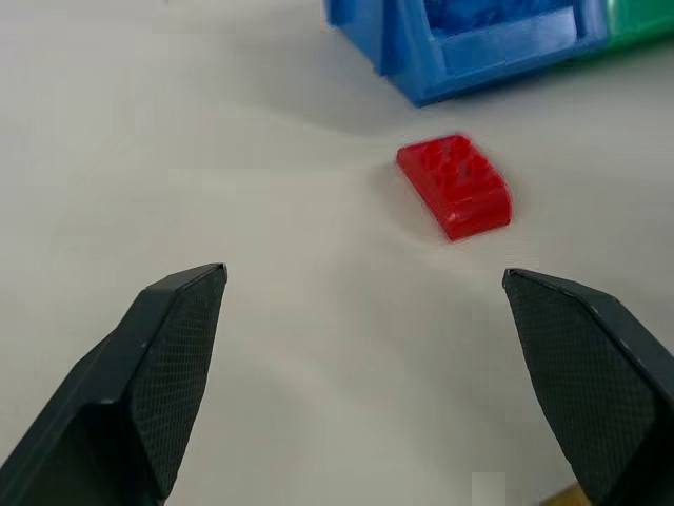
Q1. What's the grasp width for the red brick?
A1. 1.3 in.

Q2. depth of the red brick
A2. 6.9 in.

